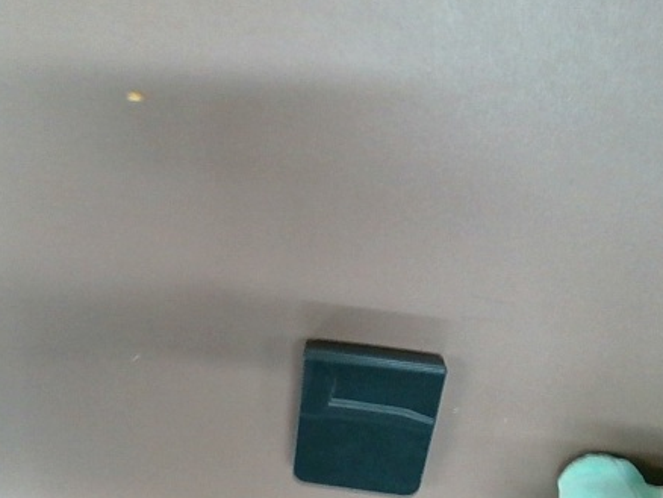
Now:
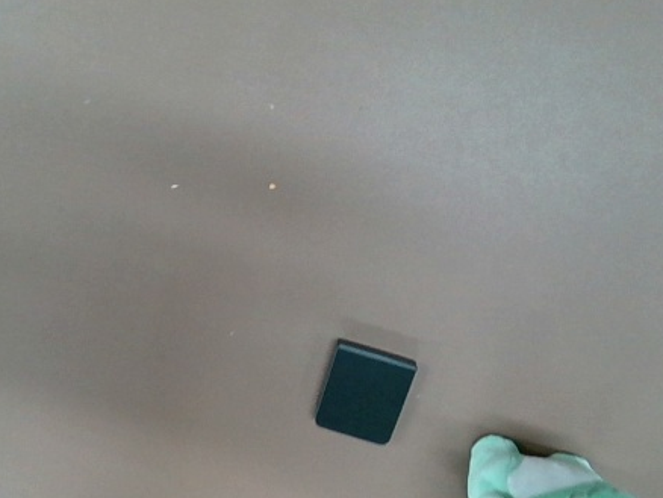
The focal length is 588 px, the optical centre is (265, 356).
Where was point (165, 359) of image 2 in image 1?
[49, 412]
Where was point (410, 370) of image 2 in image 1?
[436, 374]
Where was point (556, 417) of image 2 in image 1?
out of view
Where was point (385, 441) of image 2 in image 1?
[411, 490]
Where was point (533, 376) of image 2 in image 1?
[654, 349]
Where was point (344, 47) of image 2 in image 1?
out of view
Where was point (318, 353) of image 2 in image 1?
[278, 365]
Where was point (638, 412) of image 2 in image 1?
out of view
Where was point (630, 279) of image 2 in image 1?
out of view
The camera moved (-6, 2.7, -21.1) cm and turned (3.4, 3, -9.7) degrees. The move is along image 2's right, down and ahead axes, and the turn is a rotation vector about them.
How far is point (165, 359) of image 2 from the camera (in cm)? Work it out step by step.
In image 1: (49, 412)
Lens distortion: small
With the camera's turn undone = (49, 412) rotated by (-3.4, -3, 9.7) degrees = (3, 408)
Shift in x = 3 - 165 = -162 px
Pixels from centre = 3 - 265 = -262 px
Depth = (focal length · move right - pixels from centre · move ahead) / shift = (588 · (-6) - (-262) · (-21.1)) / (-162) = (-3528 - 5528.2) / (-162) = -9056.2 / (-162) = 55.9 cm
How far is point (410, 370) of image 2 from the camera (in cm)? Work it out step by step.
In image 1: (436, 374)
Lens distortion: small
With the camera's turn undone = (436, 374) rotated by (-3.4, -3, 9.7) degrees = (396, 434)
Shift in y = 434 - 370 = 64 px
Pixels from centre = 434 - 356 = 78 px
Depth = (focal length · move down - pixels from centre · move ahead) / shift = (588 · 2.7 - 78 · (-21.1)) / 64 = (1587.6 - (-1645.8)) / 64 = 3233.4 / 64 = 50.5 cm
